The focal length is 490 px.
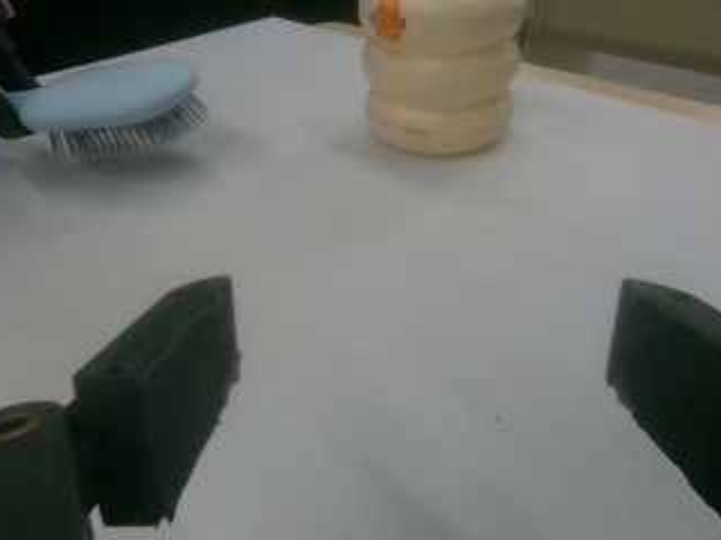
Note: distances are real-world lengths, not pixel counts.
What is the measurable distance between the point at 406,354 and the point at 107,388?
0.484 ft

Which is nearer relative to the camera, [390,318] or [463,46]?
[390,318]

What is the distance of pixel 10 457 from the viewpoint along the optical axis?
0.055 meters

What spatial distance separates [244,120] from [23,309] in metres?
0.222

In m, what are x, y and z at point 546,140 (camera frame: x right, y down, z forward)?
(0.132, -0.092, 0.342)

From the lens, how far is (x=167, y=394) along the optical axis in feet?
0.228

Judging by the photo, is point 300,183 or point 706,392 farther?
point 300,183

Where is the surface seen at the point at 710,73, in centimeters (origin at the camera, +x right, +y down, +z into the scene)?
(102.1, -57.5, 137.9)

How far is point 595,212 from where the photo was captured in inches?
10.68

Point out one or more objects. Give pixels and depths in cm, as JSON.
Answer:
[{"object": "bristles", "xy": [127, 138], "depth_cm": 33.2}]

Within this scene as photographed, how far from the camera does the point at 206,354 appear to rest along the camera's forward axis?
81 mm

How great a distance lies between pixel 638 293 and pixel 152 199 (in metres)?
0.288

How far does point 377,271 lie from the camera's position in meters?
0.242

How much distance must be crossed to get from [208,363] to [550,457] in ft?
0.422

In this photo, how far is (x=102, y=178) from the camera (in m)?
0.331

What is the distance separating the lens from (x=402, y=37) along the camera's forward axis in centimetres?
28.1

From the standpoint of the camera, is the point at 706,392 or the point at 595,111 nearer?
the point at 706,392

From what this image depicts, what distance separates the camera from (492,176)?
0.308m
